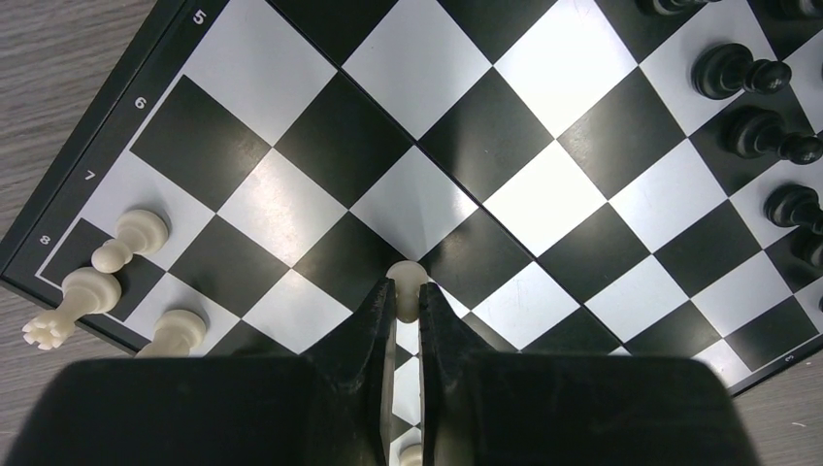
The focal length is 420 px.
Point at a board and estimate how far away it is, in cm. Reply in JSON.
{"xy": [340, 136], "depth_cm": 13.1}
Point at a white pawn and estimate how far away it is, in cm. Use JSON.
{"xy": [408, 277], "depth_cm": 13.9}
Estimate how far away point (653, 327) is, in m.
0.176
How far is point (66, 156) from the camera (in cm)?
13.1
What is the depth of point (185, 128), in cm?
12.8
